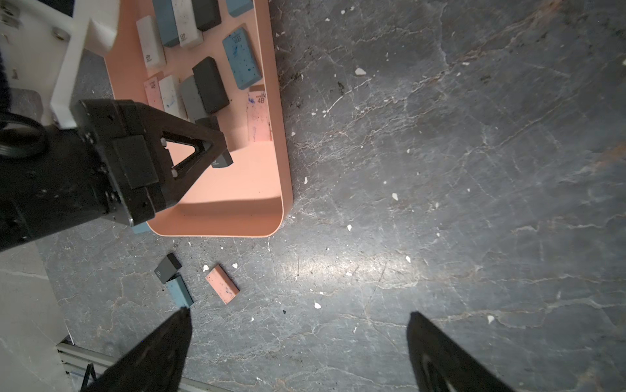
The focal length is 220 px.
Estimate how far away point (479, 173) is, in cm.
17.5
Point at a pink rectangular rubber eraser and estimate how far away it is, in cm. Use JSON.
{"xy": [218, 279], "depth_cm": 28.9}
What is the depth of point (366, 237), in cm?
21.8
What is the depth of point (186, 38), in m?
0.23
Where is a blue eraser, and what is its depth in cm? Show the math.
Pixel: (246, 72)
Endpoints: (229, 63), (253, 54)
Apparent size = √((253 − 229)² + (63 − 54)²) = 26 px
Actual size ≈ 2.6 cm
Distance = focal length × actual size / apparent size = 220 × 2.6 / 26 = 22.0 cm
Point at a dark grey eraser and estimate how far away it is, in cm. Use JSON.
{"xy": [203, 22], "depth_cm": 22.0}
